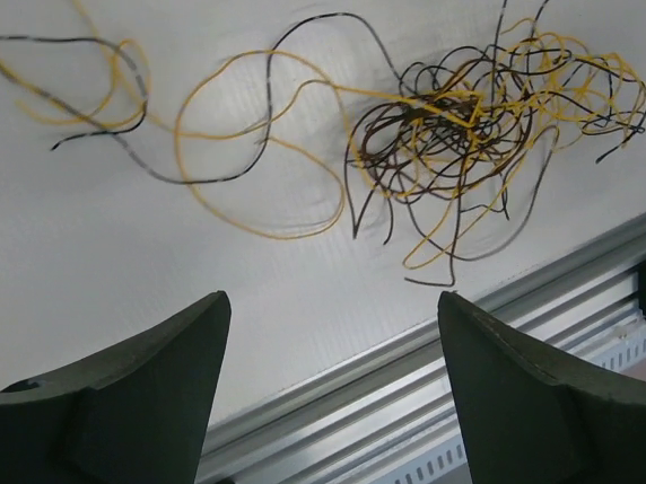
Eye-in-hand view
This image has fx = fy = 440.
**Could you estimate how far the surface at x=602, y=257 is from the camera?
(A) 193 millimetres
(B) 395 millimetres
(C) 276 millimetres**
B

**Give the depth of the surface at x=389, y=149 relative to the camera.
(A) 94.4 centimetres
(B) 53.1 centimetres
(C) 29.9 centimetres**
C

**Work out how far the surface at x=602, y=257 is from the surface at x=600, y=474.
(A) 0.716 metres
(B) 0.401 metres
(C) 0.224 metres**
B

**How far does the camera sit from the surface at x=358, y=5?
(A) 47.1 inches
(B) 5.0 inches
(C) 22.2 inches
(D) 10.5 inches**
D

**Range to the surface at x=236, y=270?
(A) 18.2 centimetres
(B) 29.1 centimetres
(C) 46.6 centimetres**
B

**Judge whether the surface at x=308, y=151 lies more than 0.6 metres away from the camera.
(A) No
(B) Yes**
A

